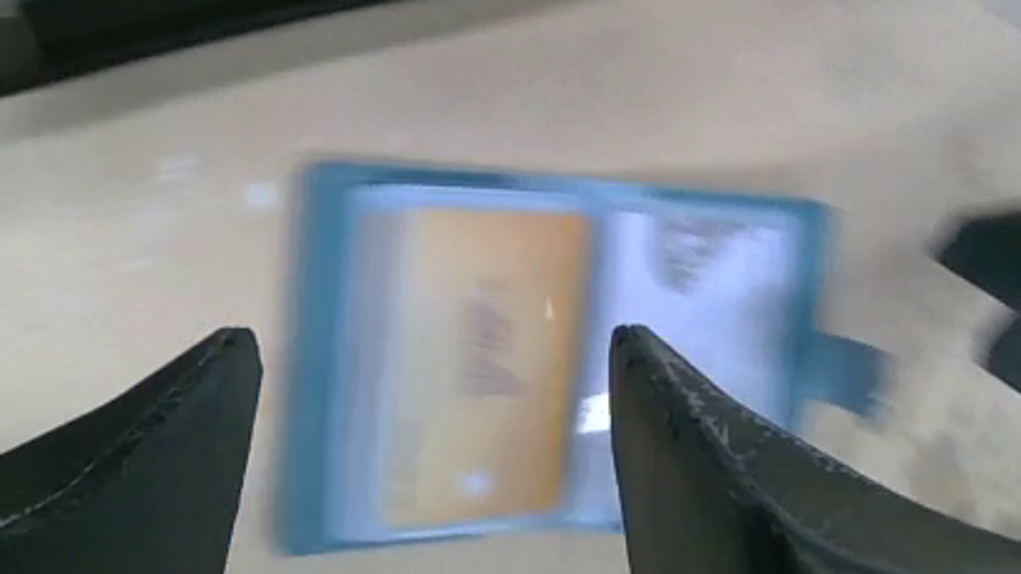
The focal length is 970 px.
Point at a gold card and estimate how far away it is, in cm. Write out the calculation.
Position in the image: (490, 282)
Edge pixels: (488, 209), (488, 518)
Size in pixels = 518 − 209 = 309 px
Actual size ≈ 8.7 cm
Depth = focal length × actual size ÷ size in pixels = 970 × 8.7 ÷ 309 = 27.3 cm
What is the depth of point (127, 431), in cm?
9.8
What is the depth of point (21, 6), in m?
0.18
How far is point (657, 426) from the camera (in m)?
0.11
